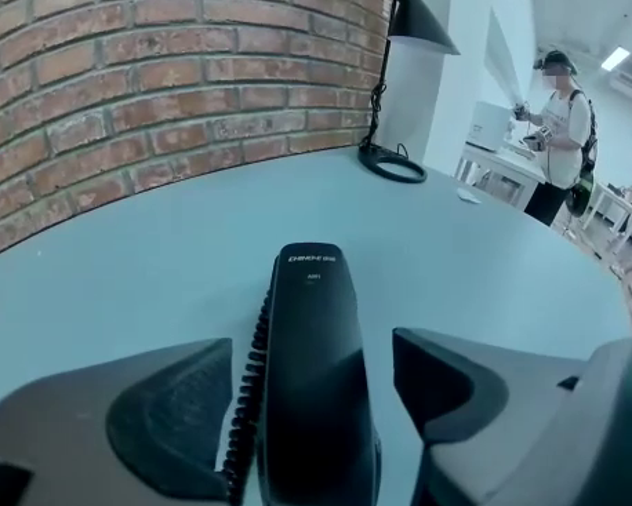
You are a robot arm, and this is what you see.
### How far is the slim black plastic telephone handset at column 315, row 390 from me, looking through this camera? (Unit: cm) A rough figure will do.
about 9cm

### Tell me how far into the scene the point at column 250, row 59 sits, measured from the camera. (Unit: cm) A rough figure will do.
about 30cm

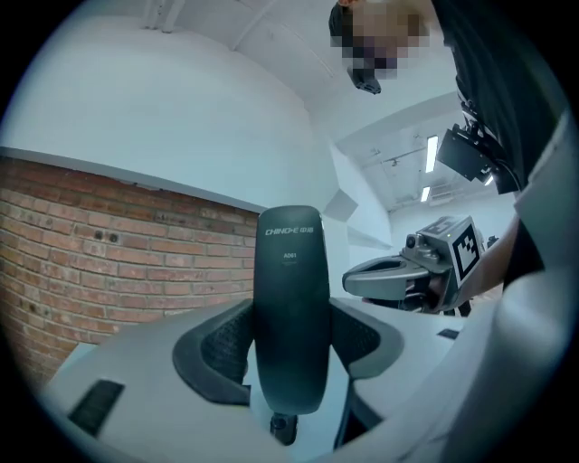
### How far is the black plastic telephone handset at column 289, row 272 from me, looking through this camera? (Unit: cm) A rough figure will do.
about 10cm

### Tell me how far into the scene the point at column 346, row 285 sits, measured from the camera. (Unit: cm) A rough figure will do.
about 16cm

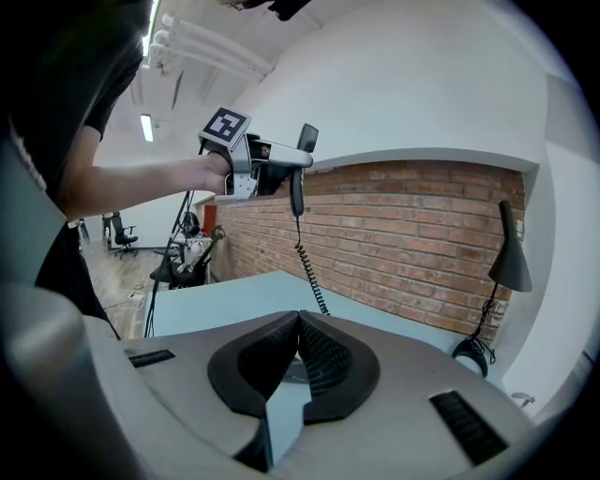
### How far is the handset at column 296, row 192 from me, looking through this camera? (Unit: cm) A rough figure will do.
about 25cm

### Tell me how far into the scene the point at column 183, row 231 sits, measured from the camera. (Unit: cm) A rough figure will do.
about 186cm

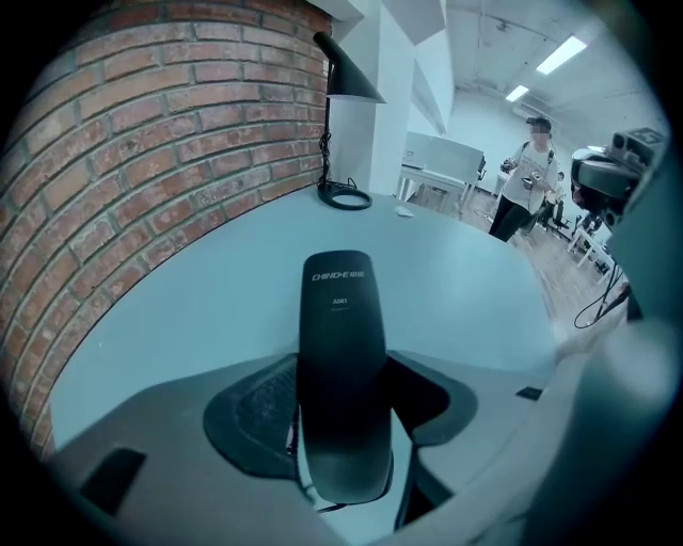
### How far is the black telephone handset at column 343, row 351 from me, looking through this camera? (Unit: cm) A rough figure will do.
about 9cm

### Tell me how far into the scene the point at column 444, row 336 sits, measured from the camera. (Unit: cm) A rough figure will do.
about 19cm

